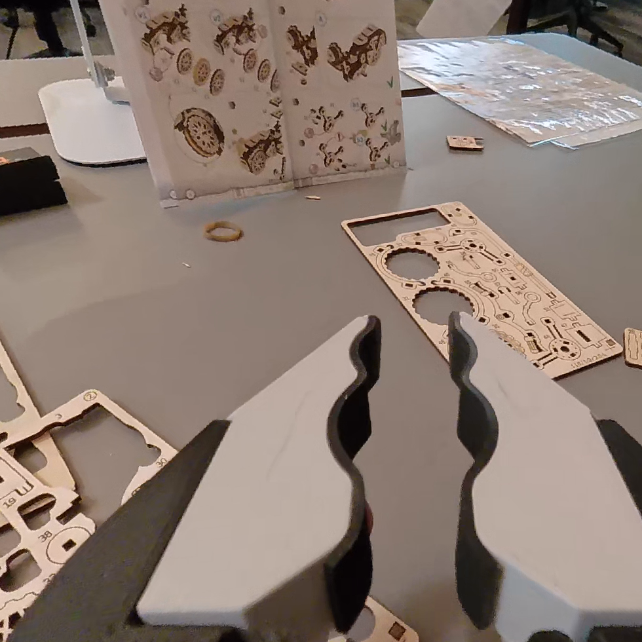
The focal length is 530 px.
Question: Compute the depth of the instruction booklet at (x=263, y=27) in camera coordinates.
Answer: About 34.4 cm.

Question: Depth comparison between the grey table at (x=415, y=534) and the spot at (x=530, y=553): which is farther?
Answer: The grey table at (x=415, y=534).

Question: What's the spatial distance between the grey table at (x=415, y=534) and the instruction booklet at (x=263, y=27)?
Answer: About 30.5 cm.

Question: What's the range from the camera to the spot at (x=34, y=568)?
Answer: About 18.7 cm.

